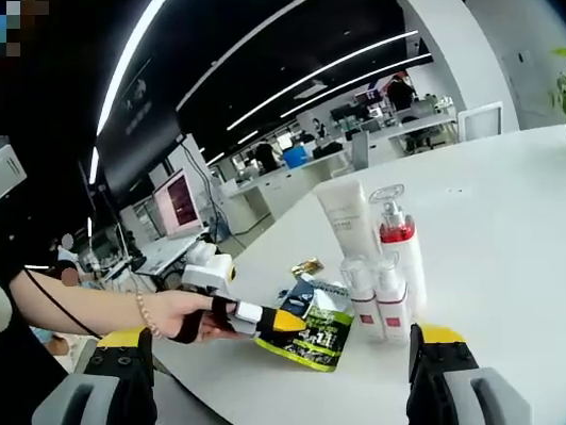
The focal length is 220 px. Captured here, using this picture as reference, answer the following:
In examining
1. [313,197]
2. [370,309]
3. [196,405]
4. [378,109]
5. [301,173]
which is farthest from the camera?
[378,109]

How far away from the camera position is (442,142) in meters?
2.638

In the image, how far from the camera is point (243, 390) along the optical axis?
23.9 cm

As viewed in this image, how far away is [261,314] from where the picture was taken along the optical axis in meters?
0.270

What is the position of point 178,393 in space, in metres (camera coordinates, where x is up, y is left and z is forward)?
(-0.309, 0.182, 0.263)

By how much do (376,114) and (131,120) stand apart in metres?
4.948

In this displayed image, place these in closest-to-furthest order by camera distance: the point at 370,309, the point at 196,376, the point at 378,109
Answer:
the point at 370,309, the point at 196,376, the point at 378,109

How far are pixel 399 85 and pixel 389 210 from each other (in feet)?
15.010

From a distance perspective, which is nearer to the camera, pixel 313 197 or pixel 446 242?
pixel 446 242

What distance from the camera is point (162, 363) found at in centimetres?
35.4

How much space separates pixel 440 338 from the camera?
0.234 feet

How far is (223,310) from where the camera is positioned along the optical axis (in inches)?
10.48

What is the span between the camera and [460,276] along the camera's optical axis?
0.796 ft

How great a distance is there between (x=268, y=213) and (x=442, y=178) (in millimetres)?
3762

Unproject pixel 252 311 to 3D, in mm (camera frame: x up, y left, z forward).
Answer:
(-126, 39, 267)

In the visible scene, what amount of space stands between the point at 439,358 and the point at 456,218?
42.9 centimetres

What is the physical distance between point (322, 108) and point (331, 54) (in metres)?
1.859

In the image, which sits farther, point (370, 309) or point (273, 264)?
point (273, 264)

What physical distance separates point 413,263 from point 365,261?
0.200 feet

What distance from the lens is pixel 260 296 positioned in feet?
1.540

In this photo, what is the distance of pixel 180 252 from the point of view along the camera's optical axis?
0.681 metres

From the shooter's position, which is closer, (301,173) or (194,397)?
(194,397)

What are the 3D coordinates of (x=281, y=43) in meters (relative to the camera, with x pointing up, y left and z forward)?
(2.782, 0.014, 2.925)
